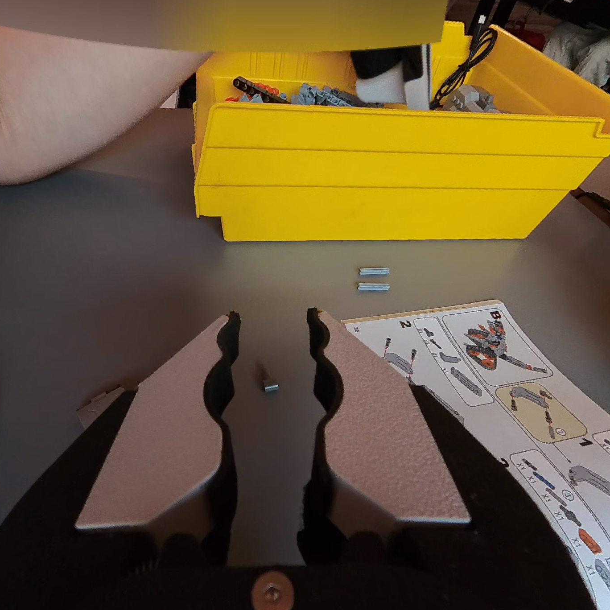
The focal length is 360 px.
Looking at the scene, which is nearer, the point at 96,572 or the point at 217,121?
the point at 96,572

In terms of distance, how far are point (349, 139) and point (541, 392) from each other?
0.19 m

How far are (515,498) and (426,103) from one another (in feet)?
1.14

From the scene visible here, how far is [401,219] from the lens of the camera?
29.8 cm

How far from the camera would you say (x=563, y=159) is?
278mm

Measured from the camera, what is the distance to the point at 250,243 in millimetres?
289

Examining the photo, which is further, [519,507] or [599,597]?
[599,597]

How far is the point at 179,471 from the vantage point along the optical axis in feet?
0.22

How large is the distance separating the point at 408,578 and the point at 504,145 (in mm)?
276

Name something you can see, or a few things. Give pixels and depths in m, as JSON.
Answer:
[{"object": "small grey pin", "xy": [270, 383], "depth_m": 0.197}, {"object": "instruction booklet", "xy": [546, 450], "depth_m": 0.188}]

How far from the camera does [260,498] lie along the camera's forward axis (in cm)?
16.0

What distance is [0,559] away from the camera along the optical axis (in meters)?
0.05

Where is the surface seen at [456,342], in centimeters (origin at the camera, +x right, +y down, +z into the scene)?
(9.9, 2.8, 24.5)

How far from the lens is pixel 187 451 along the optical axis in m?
0.07

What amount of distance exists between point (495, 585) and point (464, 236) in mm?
309

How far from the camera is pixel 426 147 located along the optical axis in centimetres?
25.0

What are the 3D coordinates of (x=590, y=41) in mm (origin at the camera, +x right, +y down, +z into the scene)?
(1398, -1273, 2072)

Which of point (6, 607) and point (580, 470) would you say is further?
point (580, 470)
